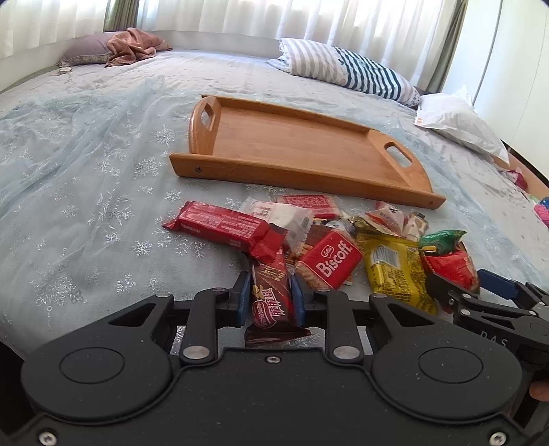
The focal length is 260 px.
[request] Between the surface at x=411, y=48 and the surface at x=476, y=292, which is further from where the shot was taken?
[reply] surface at x=411, y=48
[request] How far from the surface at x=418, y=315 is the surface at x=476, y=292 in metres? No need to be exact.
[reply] 0.18
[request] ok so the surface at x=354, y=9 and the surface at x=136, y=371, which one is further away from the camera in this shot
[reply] surface at x=354, y=9
